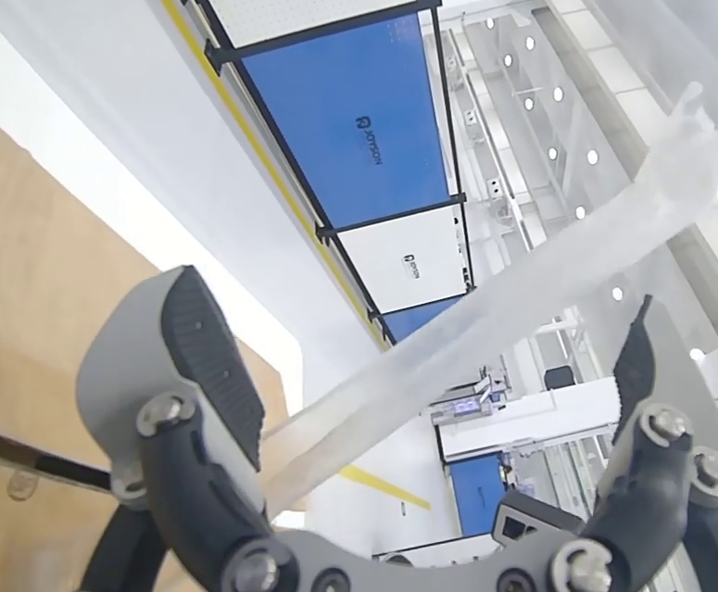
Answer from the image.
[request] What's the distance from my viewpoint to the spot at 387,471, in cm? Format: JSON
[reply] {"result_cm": 387.1}
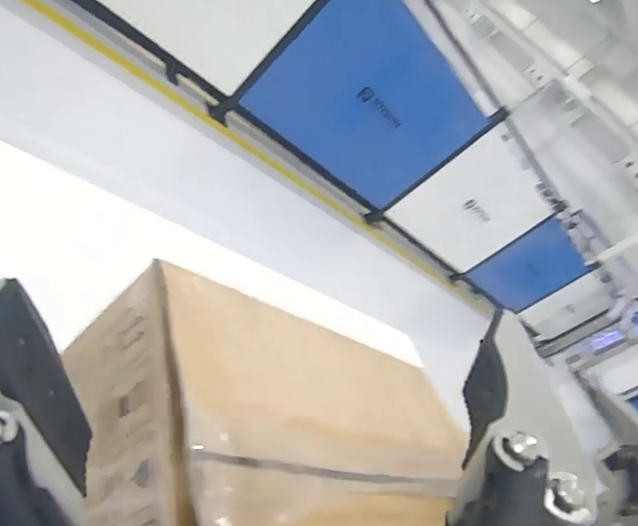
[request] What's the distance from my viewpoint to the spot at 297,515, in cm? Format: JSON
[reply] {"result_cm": 21.8}
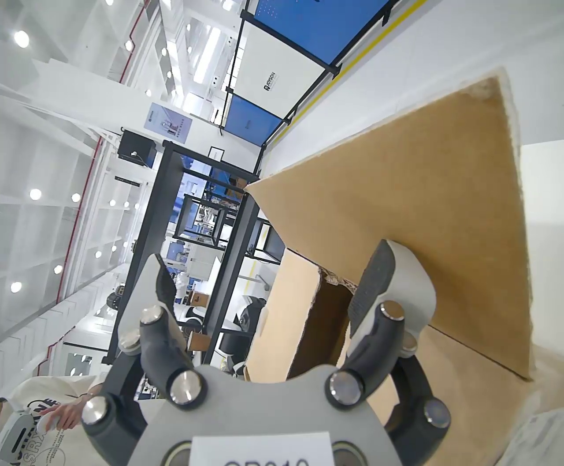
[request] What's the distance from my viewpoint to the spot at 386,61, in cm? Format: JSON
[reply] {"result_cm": 153.4}
